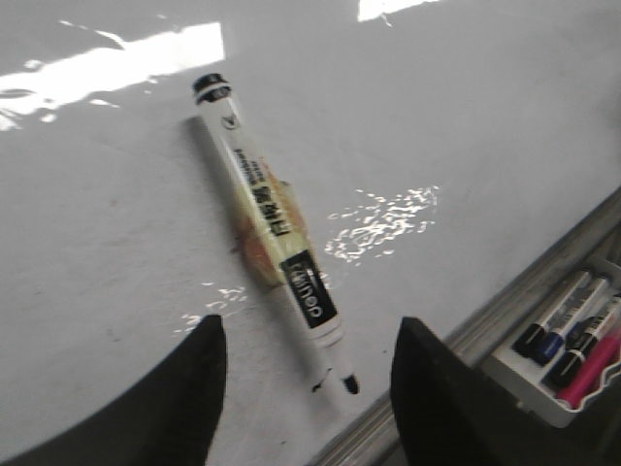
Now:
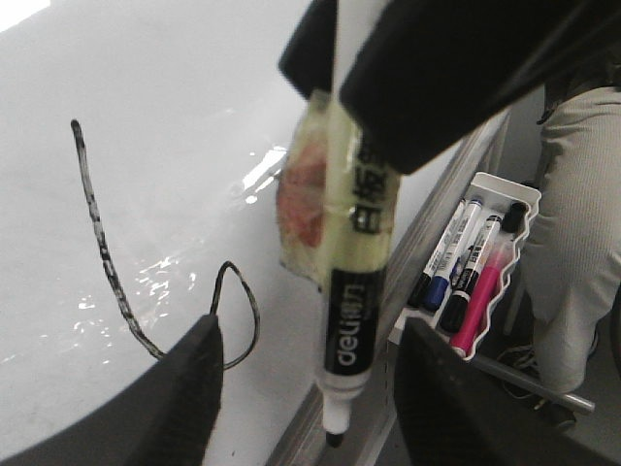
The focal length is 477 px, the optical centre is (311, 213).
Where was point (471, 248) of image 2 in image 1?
[592, 316]
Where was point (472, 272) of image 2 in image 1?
[591, 337]
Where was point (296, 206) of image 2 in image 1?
moved
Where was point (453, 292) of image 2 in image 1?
[568, 350]
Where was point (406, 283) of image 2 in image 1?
[542, 288]
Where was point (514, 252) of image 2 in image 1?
out of view
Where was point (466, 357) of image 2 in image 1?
[572, 409]
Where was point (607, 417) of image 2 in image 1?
out of view
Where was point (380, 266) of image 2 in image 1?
moved
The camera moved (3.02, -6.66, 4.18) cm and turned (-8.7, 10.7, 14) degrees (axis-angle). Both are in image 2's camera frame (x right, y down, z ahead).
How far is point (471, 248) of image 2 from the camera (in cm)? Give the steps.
Same point in image 1: (592, 316)
Lens distortion: small
Corrected for the turn = (592, 316) rotated by (8.7, -10.7, -14) degrees = (487, 183)
Parallax in y = 183 - 248 = -65 px
Pixels from centre = 183 - 213 = -30 px
Depth = (focal length * move down - pixels from centre * move ahead) / parallax = (477 * (-6.66) - (-30) * 4.18) / (-65) = (-3176.82 - (-125.4)) / (-65) = -3051.42 / (-65) = 46.9 cm
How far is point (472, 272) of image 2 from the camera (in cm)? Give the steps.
Same point in image 1: (591, 337)
Lens distortion: small
Corrected for the turn = (591, 337) rotated by (8.7, -10.7, -14) degrees = (490, 202)
Parallax in y = 202 - 272 = -70 px
Pixels from centre = 202 - 213 = -11 px
Depth = (focal length * move down - pixels from centre * move ahead) / parallax = (477 * (-6.66) - (-11) * 4.18) / (-70) = (-3176.82 - (-45.98)) / (-70) = -3130.84 / (-70) = 44.7 cm
